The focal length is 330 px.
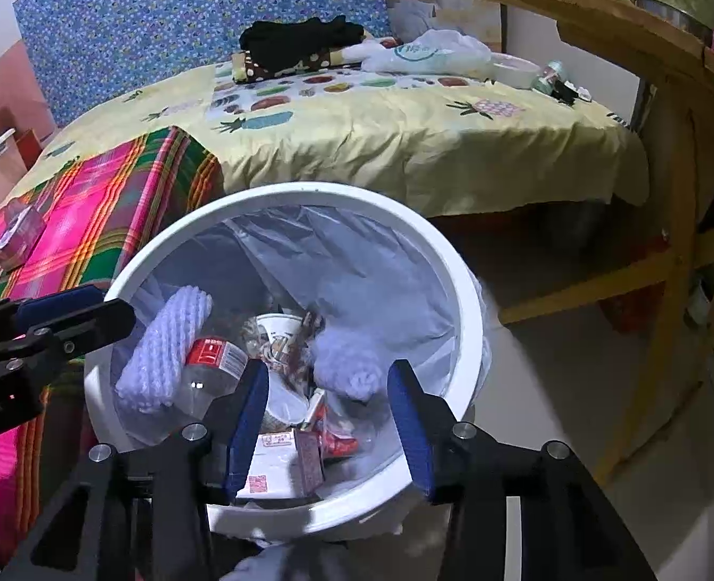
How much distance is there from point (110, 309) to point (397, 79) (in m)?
0.885

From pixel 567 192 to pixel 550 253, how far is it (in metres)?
0.324

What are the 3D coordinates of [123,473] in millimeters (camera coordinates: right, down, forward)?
(-57, 46, 57)

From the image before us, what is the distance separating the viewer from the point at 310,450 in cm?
17.5

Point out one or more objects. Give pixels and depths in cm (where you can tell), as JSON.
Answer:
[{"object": "paper cup", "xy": [278, 332], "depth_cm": 30.1}, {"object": "small pink box", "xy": [15, 238]}]

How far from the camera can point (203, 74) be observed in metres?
0.982

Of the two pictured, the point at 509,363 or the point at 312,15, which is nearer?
the point at 509,363

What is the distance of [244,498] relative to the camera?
133 millimetres

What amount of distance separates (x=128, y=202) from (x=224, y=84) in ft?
2.889

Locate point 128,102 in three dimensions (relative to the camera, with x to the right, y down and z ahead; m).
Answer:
(-0.879, -0.753, 0.904)

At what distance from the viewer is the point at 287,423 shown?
0.734 feet

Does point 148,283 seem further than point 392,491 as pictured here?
Yes

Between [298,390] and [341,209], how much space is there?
14.8 cm

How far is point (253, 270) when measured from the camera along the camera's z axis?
289mm

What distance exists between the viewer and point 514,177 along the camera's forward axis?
1.915ft

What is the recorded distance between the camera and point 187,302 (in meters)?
0.222

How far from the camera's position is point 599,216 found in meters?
0.728

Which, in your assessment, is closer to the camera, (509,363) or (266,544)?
(266,544)
